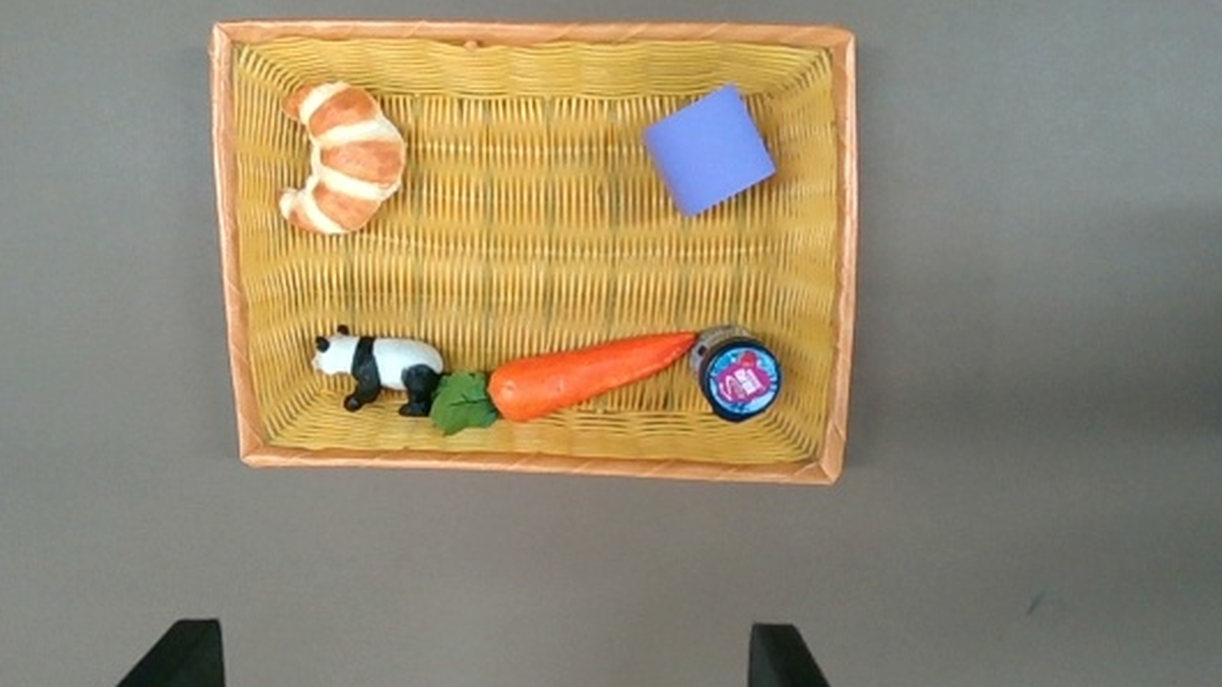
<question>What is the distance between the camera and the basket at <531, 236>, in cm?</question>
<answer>Approx. 61.6 cm</answer>
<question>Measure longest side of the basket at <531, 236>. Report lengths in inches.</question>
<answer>Approx. 15.8 in</answer>
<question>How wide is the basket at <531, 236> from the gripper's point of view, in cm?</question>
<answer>Approx. 27.8 cm</answer>
